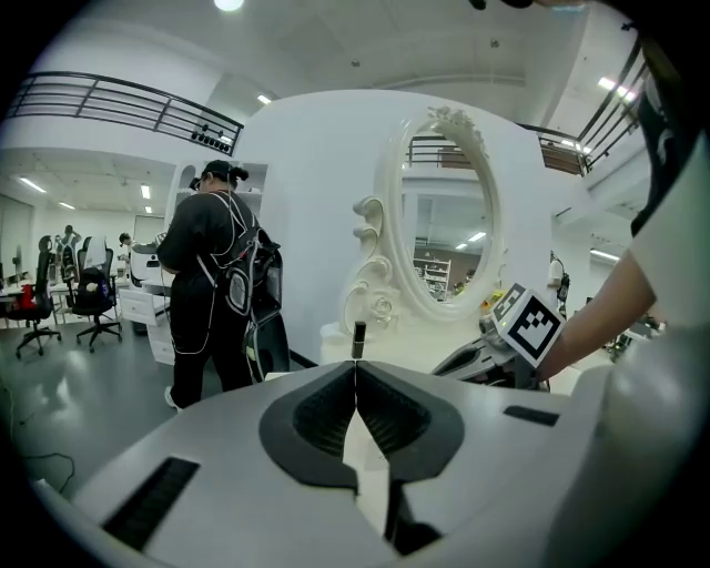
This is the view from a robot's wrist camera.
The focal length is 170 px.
Please report the distance between the lens and point (322, 320). Round it. -> 1.36 m
the dark tube at pixel (358, 341) vs point (426, 340), which is further away -> point (426, 340)
What distance is there between the white vanity at pixel (423, 353) and the dark tube at pixel (358, 341)? Round it. -> 0.17 m
what's the real distance point (392, 382) to point (378, 287)
Round it. -> 0.30 m
Camera-to-white vanity at pixel (423, 353) range? Round it. -> 0.35 m
